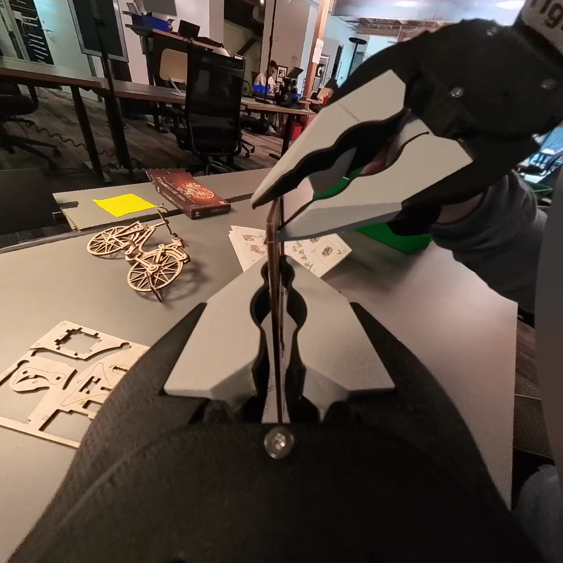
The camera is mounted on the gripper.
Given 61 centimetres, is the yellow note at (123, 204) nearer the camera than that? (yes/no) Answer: yes
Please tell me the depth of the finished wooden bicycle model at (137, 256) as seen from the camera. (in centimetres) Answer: 32.2
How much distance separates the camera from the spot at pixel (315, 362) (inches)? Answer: 2.8
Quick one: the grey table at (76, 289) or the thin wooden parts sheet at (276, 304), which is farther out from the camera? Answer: grey table
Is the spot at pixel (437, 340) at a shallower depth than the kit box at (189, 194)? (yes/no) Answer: yes
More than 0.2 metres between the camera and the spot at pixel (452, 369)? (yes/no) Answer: yes
